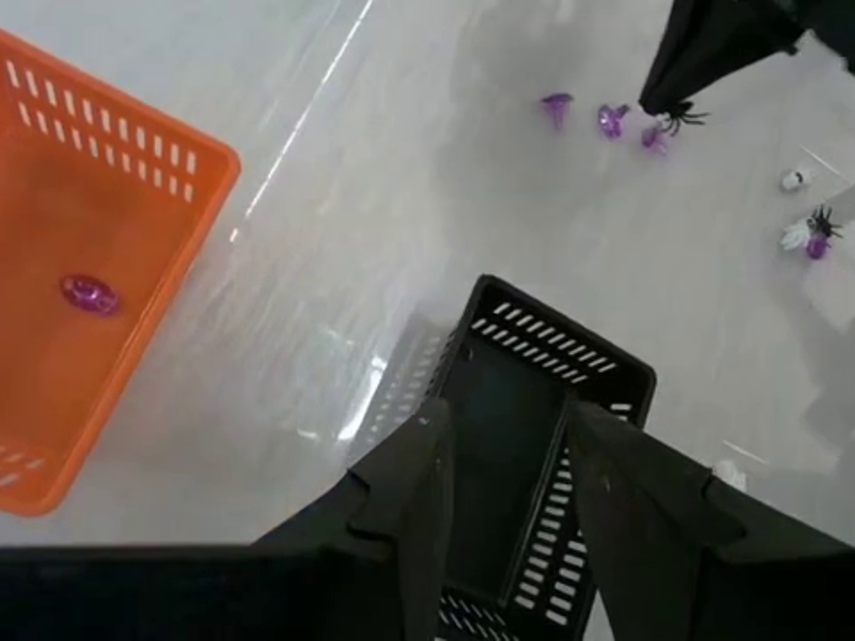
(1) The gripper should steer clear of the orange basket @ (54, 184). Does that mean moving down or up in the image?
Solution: down
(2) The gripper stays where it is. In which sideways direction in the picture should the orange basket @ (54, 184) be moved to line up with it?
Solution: right
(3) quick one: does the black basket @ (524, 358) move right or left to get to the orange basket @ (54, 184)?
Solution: left
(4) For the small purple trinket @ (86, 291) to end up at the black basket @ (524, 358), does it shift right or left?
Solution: right
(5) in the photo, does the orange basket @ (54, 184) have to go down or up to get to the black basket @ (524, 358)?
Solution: down
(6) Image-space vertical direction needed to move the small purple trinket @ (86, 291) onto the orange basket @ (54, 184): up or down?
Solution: up
